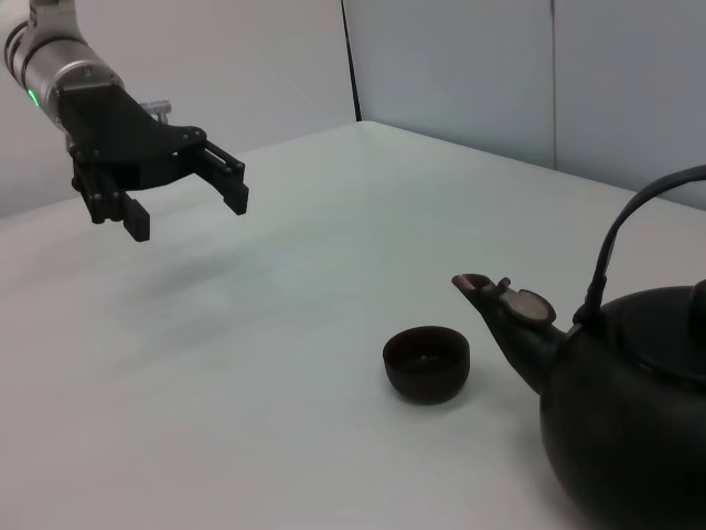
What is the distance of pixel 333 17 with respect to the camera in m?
0.940

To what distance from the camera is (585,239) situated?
0.559 metres

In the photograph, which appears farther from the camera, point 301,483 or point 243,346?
point 243,346

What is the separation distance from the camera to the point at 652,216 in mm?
580

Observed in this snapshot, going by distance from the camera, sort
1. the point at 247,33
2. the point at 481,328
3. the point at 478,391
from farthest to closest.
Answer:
the point at 247,33 > the point at 481,328 > the point at 478,391

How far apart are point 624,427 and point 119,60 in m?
0.740

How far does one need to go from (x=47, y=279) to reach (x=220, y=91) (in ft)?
1.240

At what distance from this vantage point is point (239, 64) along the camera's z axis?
2.919 ft

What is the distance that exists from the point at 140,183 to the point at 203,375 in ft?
0.463

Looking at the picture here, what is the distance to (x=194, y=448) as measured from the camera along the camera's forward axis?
37.9 cm

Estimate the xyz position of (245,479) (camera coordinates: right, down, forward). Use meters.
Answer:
(-0.060, 0.111, 0.352)

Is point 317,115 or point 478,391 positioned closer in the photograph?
point 478,391

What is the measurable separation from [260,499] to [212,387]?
0.363 ft

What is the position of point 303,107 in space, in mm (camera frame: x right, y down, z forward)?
(-81, -229, 963)

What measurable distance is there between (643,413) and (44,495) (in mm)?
303

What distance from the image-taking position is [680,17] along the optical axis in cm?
54.4

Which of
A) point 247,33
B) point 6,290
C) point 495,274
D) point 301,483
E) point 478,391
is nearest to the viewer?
point 301,483

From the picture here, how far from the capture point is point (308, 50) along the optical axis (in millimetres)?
936

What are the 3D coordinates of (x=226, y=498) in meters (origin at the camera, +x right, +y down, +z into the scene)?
(-0.068, 0.118, 0.342)

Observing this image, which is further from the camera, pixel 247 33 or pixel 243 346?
pixel 247 33

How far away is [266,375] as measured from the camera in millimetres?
435

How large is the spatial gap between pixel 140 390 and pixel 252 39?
58.9 centimetres

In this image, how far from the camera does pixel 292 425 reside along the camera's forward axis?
15.20 inches
